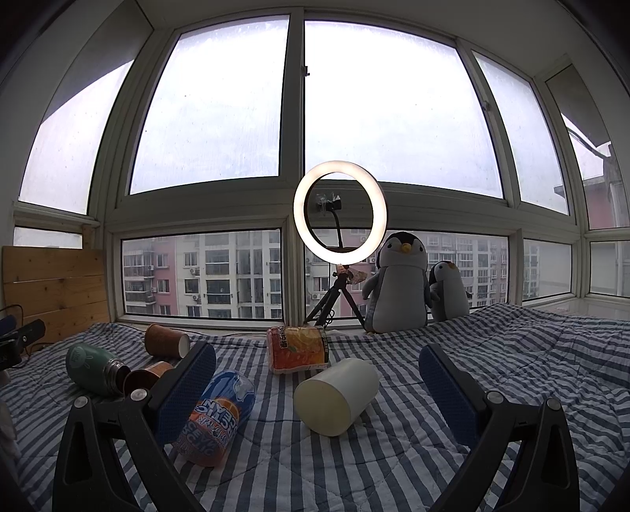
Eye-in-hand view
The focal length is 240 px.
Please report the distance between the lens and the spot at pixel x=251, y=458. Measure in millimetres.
190mm
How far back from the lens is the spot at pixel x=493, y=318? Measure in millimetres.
537mm
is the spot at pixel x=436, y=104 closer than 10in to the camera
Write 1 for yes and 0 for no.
0
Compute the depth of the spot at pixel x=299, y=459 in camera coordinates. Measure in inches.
7.7in
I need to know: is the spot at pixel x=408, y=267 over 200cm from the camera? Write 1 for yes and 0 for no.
0
